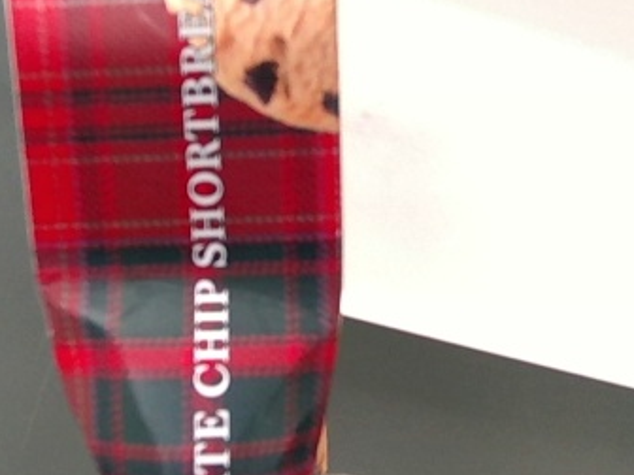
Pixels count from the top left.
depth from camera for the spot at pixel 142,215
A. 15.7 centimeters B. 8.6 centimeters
B.

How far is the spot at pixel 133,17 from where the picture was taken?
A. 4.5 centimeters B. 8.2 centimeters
B.

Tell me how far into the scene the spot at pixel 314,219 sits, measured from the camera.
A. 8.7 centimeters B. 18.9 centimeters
A.

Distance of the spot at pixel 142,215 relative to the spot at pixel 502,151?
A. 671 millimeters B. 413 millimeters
B.

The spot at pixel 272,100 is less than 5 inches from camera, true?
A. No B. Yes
B.

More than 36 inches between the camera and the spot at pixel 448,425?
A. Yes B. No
B.

